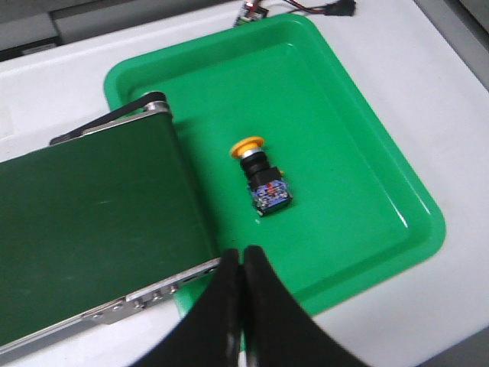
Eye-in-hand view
Q1. Estimate the left/right move needed to align the gripper with the green tray at [362, 219]. (in centimetres) Roughly is fine.
A1. 12cm to the right

Q2. How far in the gripper's pointing direction does the green tray at [362, 219] lie beyond the fingertips? (in centimetres) Roughly is fine.
A2. 25cm

